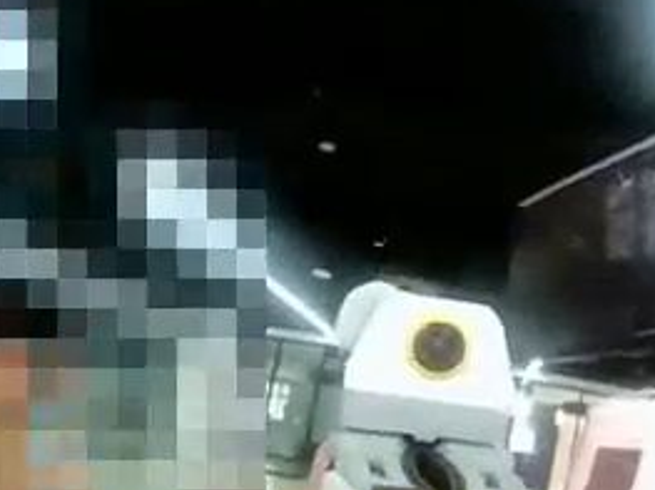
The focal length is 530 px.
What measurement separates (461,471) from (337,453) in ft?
0.16

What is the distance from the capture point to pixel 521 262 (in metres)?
0.98

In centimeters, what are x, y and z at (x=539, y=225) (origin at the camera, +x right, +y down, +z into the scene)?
(39.7, -5.1, 95.9)

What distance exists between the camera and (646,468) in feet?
1.82

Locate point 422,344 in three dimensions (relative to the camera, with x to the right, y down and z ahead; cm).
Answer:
(4.1, 4.3, 22.2)

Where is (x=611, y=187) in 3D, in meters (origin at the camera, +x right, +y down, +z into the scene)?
(0.447, -0.117, 0.774)

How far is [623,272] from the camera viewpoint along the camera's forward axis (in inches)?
27.11

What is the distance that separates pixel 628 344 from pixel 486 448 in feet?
1.81

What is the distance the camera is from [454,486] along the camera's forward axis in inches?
6.52

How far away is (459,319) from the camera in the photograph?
221mm

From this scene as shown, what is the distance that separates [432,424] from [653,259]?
0.58 metres

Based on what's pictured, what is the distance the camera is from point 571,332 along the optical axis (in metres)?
0.77

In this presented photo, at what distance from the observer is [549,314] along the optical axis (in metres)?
0.84

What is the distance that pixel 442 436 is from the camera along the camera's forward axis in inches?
8.47

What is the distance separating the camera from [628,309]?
65.4 cm
